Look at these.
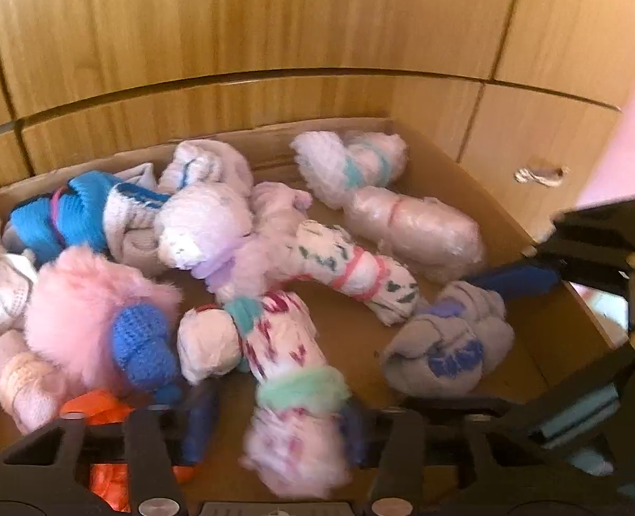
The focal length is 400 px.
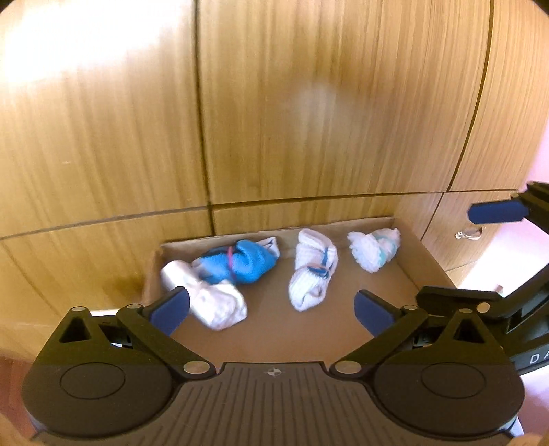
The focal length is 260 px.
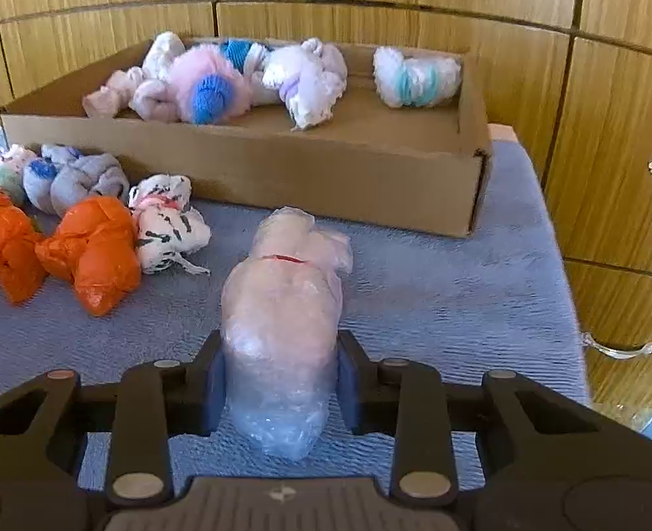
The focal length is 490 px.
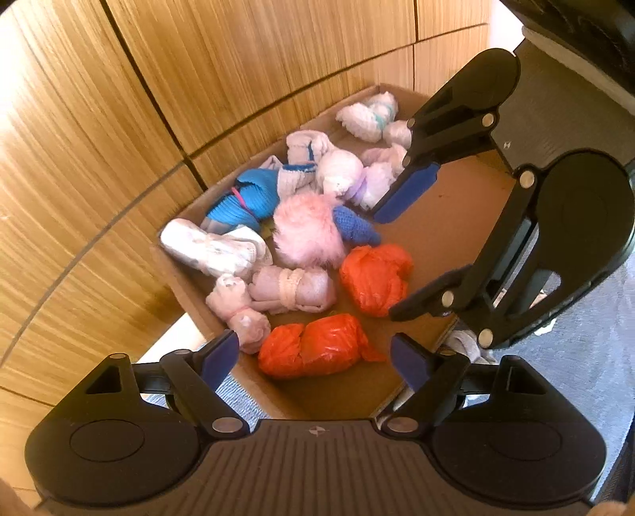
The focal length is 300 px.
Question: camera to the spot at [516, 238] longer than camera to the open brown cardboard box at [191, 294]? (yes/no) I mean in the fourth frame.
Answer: no

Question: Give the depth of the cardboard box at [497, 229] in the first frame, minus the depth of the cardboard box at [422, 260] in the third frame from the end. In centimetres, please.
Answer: -3.5 cm

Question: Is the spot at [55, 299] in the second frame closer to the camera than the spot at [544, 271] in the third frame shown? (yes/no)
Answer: no

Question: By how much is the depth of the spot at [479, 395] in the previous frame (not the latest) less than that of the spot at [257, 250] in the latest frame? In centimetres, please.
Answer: 14.5 cm

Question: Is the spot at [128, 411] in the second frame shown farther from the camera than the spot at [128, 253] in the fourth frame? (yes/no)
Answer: no

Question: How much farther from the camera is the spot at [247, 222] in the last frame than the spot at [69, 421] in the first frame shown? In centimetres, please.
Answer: 16.4 cm

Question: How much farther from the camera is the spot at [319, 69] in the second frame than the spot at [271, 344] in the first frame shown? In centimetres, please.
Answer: 3.4 cm

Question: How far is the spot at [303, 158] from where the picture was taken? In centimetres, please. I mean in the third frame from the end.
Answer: 23.6 cm

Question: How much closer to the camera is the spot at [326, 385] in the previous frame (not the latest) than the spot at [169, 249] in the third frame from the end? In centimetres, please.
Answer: 12.6 cm

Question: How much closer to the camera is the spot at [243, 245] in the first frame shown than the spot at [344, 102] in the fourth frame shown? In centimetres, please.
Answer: 11.7 cm

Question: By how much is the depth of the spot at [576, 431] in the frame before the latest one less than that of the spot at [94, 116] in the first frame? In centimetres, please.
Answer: 12.4 cm

